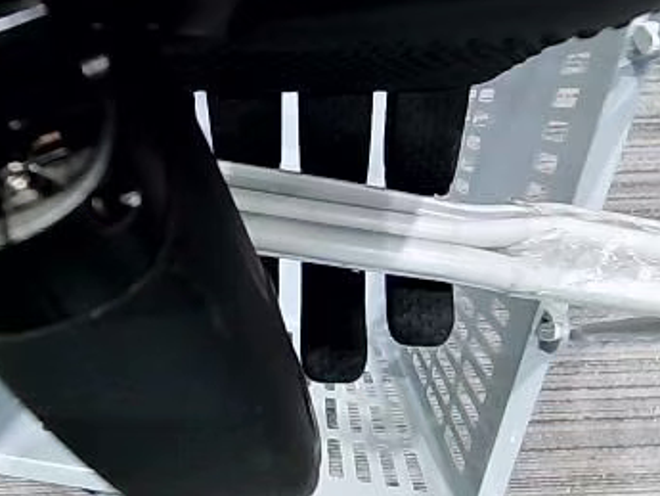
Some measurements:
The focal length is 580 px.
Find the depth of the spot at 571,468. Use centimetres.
60.2

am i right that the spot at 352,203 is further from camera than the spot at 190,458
yes

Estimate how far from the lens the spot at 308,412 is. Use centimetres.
8.4

